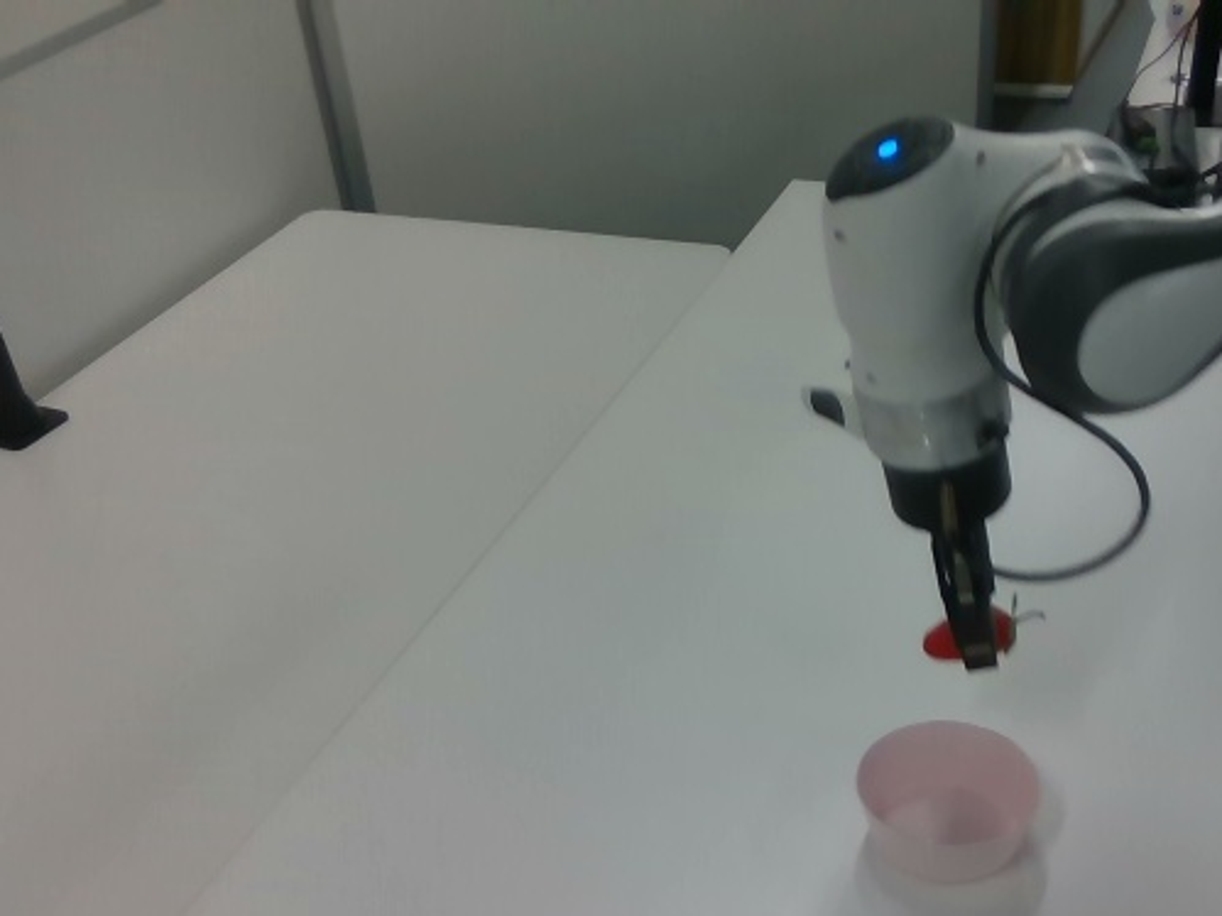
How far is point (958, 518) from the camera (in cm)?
88.0
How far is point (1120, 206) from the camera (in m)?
0.726
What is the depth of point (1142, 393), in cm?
72.5
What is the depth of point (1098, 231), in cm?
71.2
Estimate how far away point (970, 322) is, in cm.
79.8
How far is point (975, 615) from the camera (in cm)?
90.2
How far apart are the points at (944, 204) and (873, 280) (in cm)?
5.2
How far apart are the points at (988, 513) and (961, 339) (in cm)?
12.5
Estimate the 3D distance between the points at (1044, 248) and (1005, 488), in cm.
18.9
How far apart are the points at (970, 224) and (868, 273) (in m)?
0.058
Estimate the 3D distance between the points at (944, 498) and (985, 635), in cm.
9.9
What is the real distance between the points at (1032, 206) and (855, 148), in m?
0.097
